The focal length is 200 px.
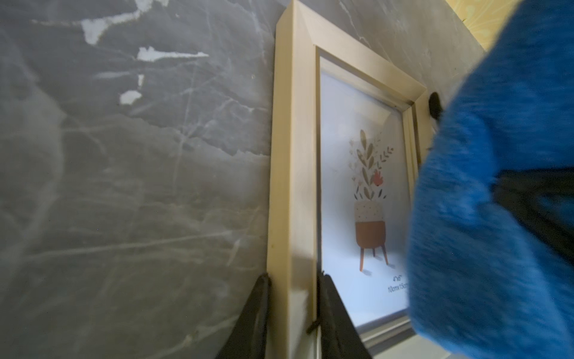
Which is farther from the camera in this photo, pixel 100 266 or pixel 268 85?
pixel 268 85

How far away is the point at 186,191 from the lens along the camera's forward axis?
85 mm

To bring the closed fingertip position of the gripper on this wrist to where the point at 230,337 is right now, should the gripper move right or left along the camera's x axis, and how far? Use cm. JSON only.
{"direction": "left", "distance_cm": 1.8}

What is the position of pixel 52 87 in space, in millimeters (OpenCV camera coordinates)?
(-79, -28, 68)

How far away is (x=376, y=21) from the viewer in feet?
0.618

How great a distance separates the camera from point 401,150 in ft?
0.525

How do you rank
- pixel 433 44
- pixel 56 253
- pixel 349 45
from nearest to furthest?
pixel 56 253
pixel 349 45
pixel 433 44

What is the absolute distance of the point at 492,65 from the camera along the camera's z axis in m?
0.097

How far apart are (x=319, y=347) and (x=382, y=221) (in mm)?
82

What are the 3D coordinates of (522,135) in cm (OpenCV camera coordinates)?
(10.0, -1.6, 8.5)

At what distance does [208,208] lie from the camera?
0.291 ft

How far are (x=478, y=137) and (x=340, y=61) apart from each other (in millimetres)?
82

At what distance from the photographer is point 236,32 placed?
10.7 centimetres

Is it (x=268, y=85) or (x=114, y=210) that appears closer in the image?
(x=114, y=210)

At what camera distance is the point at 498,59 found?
3.76 inches

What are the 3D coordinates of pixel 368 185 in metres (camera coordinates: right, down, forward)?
(0.054, 0.007, 0.134)

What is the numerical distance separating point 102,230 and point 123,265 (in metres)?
0.014

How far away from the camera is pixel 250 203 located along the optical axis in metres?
0.099

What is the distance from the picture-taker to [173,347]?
0.251 feet

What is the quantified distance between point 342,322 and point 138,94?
0.363ft

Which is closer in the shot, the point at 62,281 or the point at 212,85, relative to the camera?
the point at 62,281

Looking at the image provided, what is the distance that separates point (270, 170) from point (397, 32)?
210mm

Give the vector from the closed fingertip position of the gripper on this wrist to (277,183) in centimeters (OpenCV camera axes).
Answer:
(-0.5, -4.6, 0.3)

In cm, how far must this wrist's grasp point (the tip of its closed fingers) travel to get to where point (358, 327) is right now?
5.5

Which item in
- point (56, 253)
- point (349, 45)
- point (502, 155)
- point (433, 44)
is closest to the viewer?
point (56, 253)

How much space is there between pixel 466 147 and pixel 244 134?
0.348ft

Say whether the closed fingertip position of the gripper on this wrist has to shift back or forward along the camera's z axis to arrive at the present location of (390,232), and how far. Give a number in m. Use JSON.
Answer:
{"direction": "forward", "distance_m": 0.044}
